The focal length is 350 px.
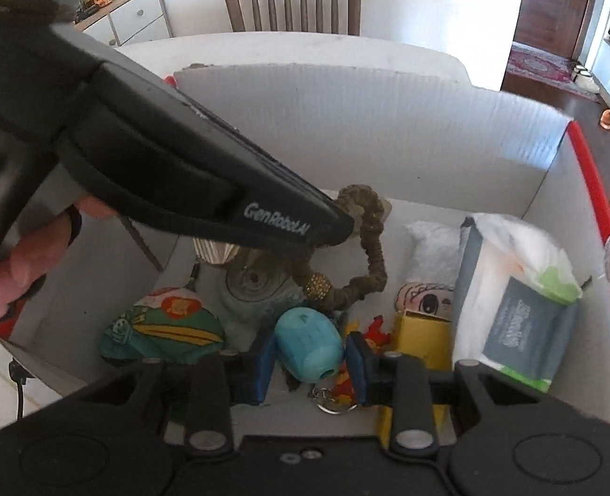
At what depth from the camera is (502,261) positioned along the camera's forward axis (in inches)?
6.19

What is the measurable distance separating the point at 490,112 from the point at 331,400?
0.692 ft

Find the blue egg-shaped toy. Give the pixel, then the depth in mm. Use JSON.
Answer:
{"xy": [307, 343], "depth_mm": 128}

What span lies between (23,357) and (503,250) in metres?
0.238

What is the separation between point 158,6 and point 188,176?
4.711 feet

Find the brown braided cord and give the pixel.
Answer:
(369, 249)

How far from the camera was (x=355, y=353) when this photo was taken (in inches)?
4.37

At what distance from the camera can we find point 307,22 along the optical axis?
1.015 meters

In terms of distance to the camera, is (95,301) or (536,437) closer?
(536,437)

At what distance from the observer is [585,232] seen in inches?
5.86

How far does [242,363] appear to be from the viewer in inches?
3.93

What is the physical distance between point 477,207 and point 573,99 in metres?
2.371

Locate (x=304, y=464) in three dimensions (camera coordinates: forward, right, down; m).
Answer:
(0.051, 0.000, 0.036)

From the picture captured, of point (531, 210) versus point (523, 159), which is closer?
point (523, 159)

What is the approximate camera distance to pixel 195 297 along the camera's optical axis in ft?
0.662

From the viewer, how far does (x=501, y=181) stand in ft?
0.791

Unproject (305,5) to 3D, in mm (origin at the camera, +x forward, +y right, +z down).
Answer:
(966, -3, -799)

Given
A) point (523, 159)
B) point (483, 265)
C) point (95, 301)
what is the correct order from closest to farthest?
point (483, 265), point (95, 301), point (523, 159)

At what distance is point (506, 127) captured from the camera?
206 millimetres
